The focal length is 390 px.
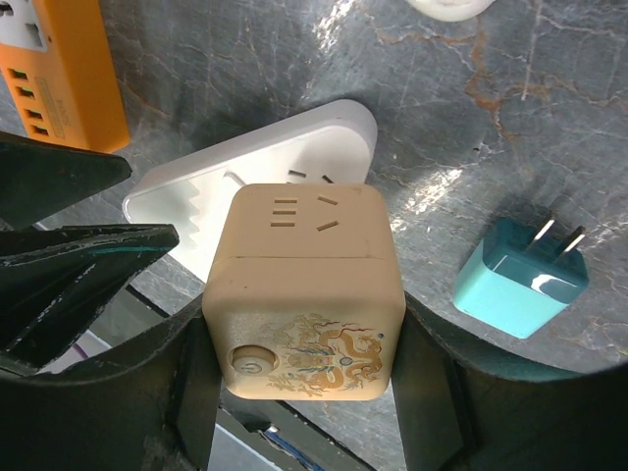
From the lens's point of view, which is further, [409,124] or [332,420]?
[332,420]

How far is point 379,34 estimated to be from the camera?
0.16 metres

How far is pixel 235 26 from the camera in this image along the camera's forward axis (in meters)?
0.18

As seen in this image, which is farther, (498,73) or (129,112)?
(129,112)

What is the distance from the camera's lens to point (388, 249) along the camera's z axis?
0.375ft

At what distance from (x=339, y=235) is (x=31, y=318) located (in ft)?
0.42

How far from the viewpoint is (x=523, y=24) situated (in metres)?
0.14

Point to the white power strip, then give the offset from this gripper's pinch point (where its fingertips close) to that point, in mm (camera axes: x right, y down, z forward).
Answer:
(271, 162), offset (-16, -53, 17)

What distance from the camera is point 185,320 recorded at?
0.339 feet

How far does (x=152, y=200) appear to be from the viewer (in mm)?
192

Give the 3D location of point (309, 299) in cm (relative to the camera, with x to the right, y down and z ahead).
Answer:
(-0.1, 1.6, 10.0)

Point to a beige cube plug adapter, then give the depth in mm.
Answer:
(306, 285), 102 mm

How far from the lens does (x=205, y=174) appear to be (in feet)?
0.58

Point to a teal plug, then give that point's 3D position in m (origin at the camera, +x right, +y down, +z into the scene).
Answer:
(519, 280), at (0.089, 0.019, 0.165)

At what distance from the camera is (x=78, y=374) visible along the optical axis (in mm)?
68

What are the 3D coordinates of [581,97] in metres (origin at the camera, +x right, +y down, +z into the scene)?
(0.101, -0.052, 0.143)

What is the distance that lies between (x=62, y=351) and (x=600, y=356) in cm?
26.5

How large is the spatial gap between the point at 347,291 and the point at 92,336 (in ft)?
1.40

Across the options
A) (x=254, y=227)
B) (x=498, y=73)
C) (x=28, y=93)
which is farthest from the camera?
(x=28, y=93)

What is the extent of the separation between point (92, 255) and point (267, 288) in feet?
0.32
